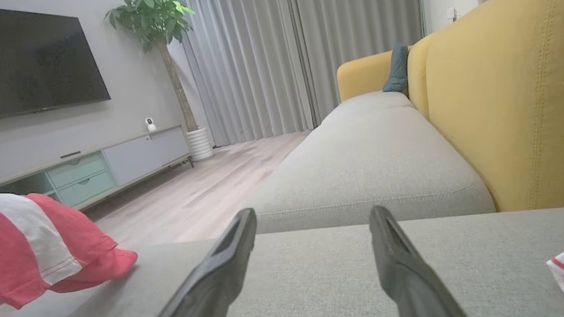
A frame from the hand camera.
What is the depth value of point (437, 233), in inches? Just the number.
12.3

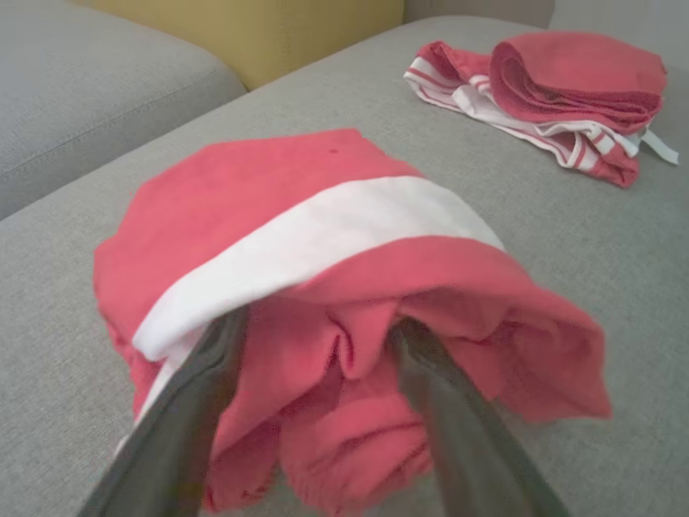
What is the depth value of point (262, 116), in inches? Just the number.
12.3

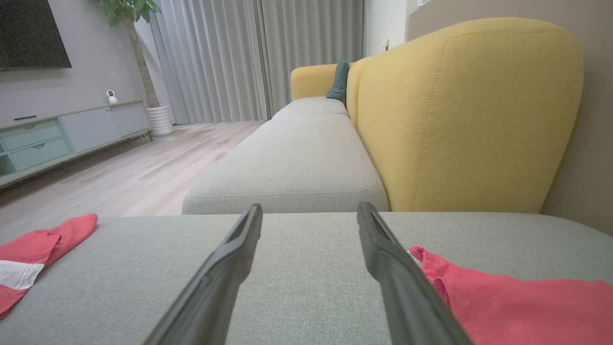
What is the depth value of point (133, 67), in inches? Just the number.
115.9

